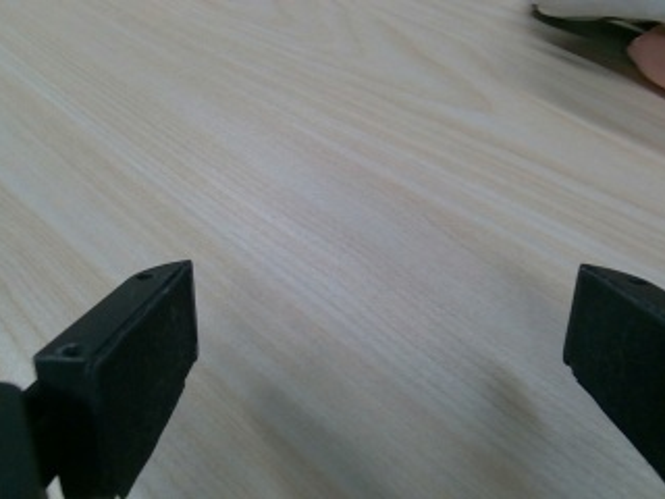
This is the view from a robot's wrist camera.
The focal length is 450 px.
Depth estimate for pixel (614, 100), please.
16.6 centimetres.
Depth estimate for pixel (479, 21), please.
19.3 centimetres.
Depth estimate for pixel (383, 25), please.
19.3 centimetres.
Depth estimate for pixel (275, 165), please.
15.4 centimetres.
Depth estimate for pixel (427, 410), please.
11.2 centimetres.
